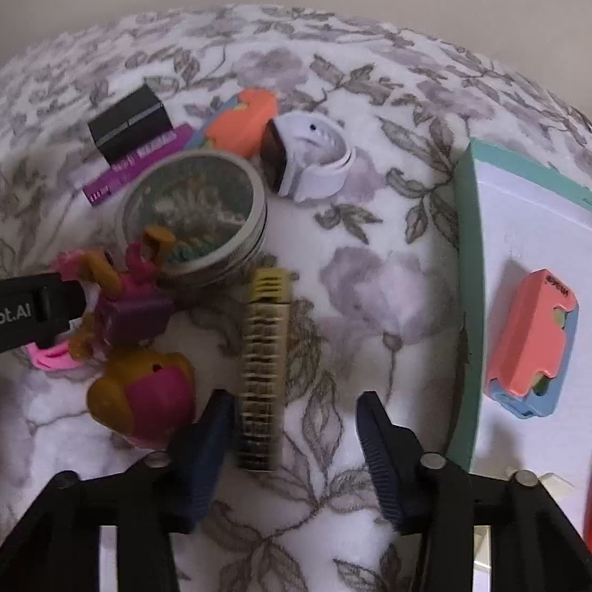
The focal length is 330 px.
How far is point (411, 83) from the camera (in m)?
0.211
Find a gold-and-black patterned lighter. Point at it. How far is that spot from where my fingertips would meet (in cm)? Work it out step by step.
Where the fingertips would meet: pixel (294, 402), depth: about 12.9 cm
Gold-and-black patterned lighter: pixel (266, 321), depth: about 12.6 cm
Ahead = object depth - fingertip depth = 12.6 - 12.9 = -0.3 cm
Right of the fingertips: about -1.1 cm
Down from the fingertips: about -3.2 cm
Distance = sqrt(ahead^2 + right^2 + down^2) = sqrt((-0.3)^2 + (-1.1)^2 + (-3.2)^2) = 3.4 cm
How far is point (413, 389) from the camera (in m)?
0.135
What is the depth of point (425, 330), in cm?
14.4
